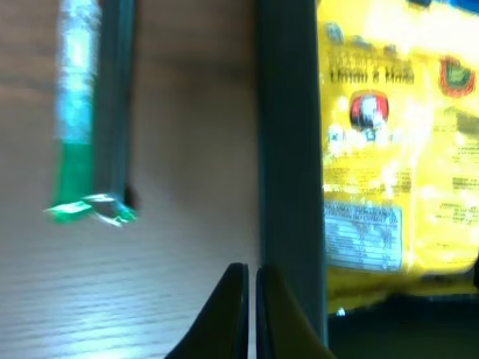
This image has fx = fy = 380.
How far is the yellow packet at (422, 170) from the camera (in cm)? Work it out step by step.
Actual size ≈ 15.7 cm
Opposite edges: (417, 2), (426, 293)
Size in pixels = √((426 − 417)² + (293 − 2)²) = 291 px
Distance from the camera = focal length × actual size ÷ size in pixels = 380 × 15.7 ÷ 291 = 20.5 cm
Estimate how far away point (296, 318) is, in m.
0.065
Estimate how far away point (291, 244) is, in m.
0.155
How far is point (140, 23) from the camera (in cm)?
20.1
